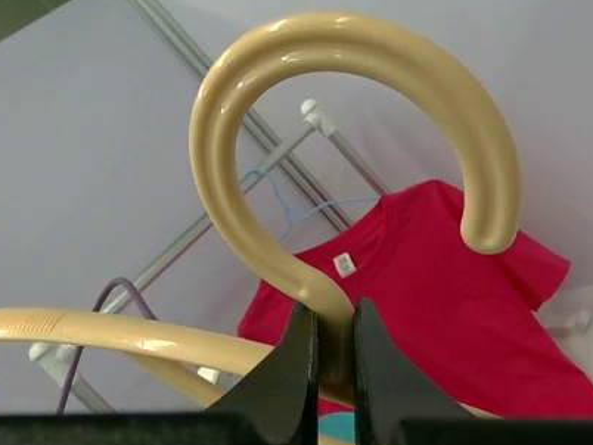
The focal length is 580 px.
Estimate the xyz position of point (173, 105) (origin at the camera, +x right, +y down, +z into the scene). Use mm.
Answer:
(-226, -217, 1098)

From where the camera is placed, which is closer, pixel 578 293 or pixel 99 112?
pixel 578 293

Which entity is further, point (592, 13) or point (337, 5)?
point (337, 5)

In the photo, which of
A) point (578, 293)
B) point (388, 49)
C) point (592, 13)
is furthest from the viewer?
point (578, 293)

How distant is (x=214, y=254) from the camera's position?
1.041 meters

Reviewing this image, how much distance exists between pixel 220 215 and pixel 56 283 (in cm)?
88.9

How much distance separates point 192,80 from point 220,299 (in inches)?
16.82

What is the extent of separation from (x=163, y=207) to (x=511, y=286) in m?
0.601

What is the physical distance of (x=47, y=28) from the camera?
3.360ft

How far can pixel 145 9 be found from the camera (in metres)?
1.096

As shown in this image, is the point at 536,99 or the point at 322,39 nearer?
the point at 322,39

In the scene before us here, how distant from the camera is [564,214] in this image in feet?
2.845

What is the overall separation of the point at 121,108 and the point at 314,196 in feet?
1.286

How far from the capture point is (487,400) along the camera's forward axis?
31.45 inches

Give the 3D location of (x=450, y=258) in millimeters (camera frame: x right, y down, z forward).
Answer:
(219, 51, 805)

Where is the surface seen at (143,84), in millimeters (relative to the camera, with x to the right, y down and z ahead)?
(-275, -250, 1080)

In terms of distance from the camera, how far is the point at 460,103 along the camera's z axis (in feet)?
0.315

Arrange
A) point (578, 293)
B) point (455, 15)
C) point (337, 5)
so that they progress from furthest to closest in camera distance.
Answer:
point (578, 293) → point (337, 5) → point (455, 15)

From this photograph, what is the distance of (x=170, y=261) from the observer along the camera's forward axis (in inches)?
30.20

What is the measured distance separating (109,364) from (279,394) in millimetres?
890

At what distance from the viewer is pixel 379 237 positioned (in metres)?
0.823

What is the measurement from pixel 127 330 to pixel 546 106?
2.466 ft

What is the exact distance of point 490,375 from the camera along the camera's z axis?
2.642 feet
